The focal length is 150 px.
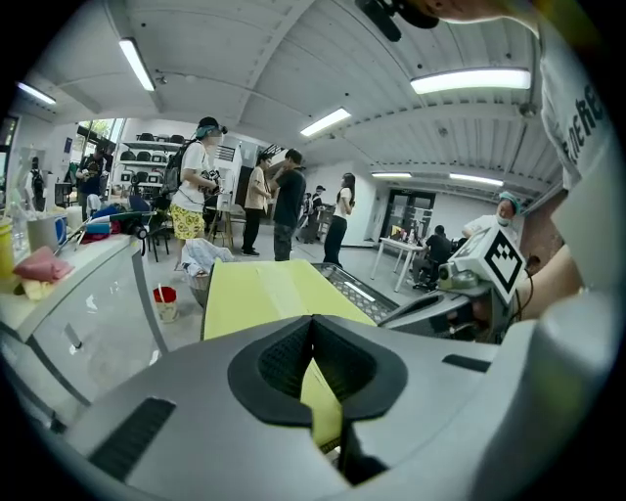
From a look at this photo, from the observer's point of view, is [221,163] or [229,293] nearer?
[229,293]

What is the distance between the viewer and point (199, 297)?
34.81 inches

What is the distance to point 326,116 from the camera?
181.0 centimetres

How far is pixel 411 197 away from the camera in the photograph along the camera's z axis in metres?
4.496

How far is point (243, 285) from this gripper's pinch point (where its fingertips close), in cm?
40.9

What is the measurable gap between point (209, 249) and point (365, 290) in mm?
1177

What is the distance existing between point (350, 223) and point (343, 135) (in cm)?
256.4

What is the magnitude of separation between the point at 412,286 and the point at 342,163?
12.552 ft

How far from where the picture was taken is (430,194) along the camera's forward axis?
3974 mm

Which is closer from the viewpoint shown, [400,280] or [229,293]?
[229,293]

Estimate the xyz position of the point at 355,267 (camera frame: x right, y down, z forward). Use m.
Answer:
(0.936, 0.446, 2.927)

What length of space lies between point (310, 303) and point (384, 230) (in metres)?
5.746

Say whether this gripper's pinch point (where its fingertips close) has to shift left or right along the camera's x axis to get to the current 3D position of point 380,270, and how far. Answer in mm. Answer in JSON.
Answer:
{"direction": "right", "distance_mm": 1519}

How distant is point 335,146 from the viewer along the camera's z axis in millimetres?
3423

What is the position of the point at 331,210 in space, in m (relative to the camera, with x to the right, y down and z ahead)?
(0.646, -1.069, 4.390)

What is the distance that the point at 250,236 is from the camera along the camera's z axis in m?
2.353

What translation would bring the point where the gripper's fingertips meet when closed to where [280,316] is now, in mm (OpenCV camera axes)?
(-83, 127, 240)

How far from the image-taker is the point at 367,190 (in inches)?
176.71

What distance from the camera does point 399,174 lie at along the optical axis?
317.8 centimetres

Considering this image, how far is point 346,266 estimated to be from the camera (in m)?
2.884

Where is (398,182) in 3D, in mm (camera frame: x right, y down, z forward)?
(3079, -2205, 4441)

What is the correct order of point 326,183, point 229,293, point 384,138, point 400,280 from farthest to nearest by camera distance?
point 326,183
point 384,138
point 400,280
point 229,293

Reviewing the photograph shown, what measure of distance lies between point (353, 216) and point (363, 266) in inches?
79.12

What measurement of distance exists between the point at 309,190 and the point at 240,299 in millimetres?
5298

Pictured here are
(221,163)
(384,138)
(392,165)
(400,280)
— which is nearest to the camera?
(400,280)

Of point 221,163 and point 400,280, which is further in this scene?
point 221,163

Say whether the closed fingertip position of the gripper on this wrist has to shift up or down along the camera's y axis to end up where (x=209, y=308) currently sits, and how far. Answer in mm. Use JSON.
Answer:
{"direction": "down", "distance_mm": 90}
